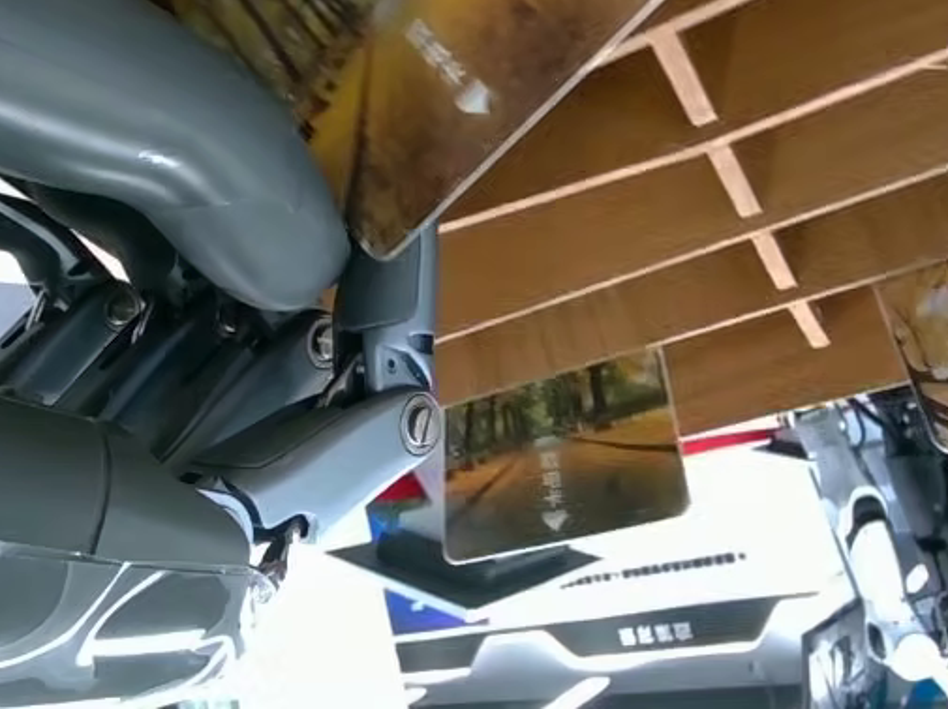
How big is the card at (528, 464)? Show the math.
True size ≈ 5.4 cm
Edge pixels: (446, 483), (677, 430)
Size in pixels = √((677 − 446)² + (483 − 430)²) = 237 px
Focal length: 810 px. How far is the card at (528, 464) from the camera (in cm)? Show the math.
Depth = focal length × true size / size in pixels = 810 × 5.4 / 237 = 18.5 cm
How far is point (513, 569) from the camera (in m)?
1.395
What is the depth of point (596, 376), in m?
0.182
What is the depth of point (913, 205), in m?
0.155
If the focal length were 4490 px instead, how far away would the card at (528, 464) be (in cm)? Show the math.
Depth = focal length × true size / size in pixels = 4490 × 5.4 / 237 = 102.3 cm
